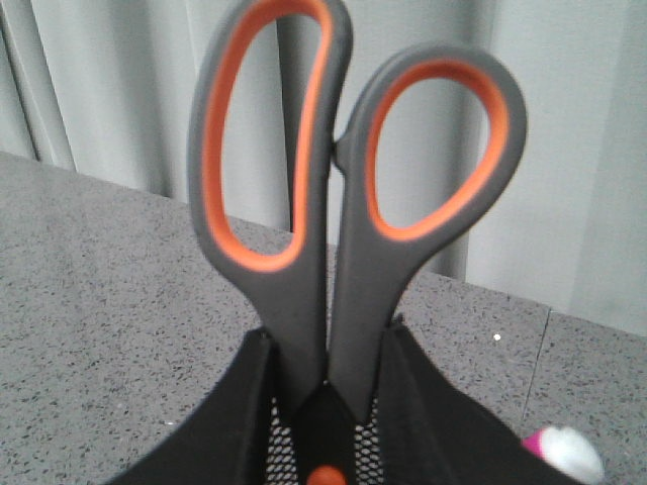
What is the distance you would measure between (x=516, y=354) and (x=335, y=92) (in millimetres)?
243

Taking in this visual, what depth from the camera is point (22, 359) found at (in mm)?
285

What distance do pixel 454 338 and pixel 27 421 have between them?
0.239 meters

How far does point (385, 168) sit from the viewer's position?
370mm

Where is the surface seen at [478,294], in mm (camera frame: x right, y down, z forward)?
(109, 45, 357)

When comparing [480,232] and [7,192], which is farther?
[7,192]

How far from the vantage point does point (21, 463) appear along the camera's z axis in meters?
0.226

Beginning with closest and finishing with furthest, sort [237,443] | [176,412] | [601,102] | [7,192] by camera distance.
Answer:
[237,443]
[176,412]
[601,102]
[7,192]

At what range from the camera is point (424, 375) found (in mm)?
88

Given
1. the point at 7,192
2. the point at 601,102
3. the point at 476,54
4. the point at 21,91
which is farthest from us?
the point at 21,91

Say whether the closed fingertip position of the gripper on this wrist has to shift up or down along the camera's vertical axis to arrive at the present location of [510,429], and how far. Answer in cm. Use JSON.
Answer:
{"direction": "down", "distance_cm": 6.3}

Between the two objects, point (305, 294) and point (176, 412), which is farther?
point (176, 412)

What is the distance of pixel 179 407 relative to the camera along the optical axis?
25.8cm

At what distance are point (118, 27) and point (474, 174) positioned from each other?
0.421 meters

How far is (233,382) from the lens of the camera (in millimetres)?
88

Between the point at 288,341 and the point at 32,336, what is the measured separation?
25.5 cm

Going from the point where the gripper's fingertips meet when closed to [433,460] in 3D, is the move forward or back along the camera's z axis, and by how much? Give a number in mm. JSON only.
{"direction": "back", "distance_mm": 52}

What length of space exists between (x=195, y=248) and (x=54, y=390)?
0.525ft

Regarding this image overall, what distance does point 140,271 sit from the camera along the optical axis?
1.214 ft

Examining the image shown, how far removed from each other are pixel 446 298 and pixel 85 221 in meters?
0.314

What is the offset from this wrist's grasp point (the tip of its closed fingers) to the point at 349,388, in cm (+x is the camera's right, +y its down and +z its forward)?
(0.5, 0.6, 0.1)

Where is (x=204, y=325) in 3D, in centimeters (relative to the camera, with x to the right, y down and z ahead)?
(-7.8, 6.0, 31.6)

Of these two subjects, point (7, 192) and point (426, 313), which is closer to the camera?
point (426, 313)

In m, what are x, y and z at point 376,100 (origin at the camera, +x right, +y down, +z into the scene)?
(0.011, -0.030, 0.111)

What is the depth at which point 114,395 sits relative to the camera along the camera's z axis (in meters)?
0.263

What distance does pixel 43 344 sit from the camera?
29.7 centimetres

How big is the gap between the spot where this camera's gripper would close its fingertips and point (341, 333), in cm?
0.8
